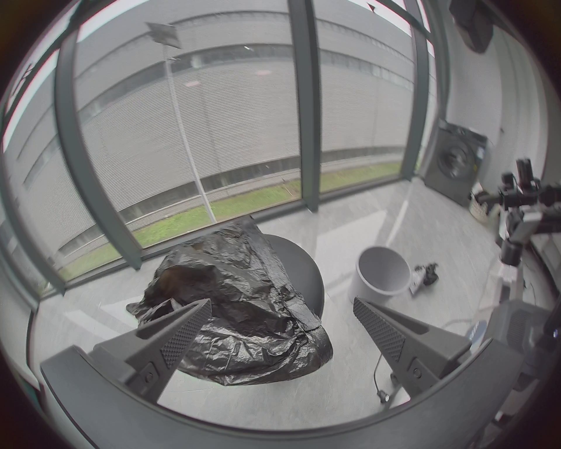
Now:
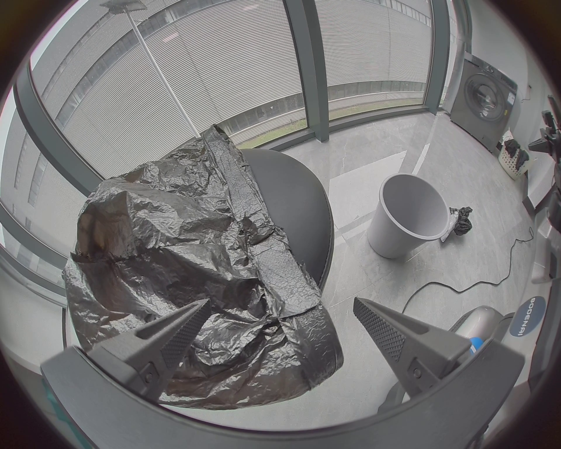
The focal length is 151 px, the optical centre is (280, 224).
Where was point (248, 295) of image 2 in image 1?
[285, 325]
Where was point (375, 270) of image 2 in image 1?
[355, 322]
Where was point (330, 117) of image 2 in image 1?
[321, 190]
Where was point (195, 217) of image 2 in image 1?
[256, 285]
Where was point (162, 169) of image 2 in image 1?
[218, 244]
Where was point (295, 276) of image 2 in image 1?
[309, 314]
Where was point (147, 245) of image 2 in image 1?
[231, 299]
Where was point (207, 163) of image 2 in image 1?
[248, 245]
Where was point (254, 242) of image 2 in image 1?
[286, 299]
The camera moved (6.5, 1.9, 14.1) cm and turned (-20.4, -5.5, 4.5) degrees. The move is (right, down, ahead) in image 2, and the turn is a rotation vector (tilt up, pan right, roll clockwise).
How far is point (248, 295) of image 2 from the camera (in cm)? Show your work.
Match in image 1: (285, 325)
Lens distortion: too large to triangulate
Depth by eye ≈ 11.0 cm
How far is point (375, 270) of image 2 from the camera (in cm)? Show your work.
Match in image 1: (355, 322)
Lens distortion: too large to triangulate
Depth by eye ≈ 49.3 cm
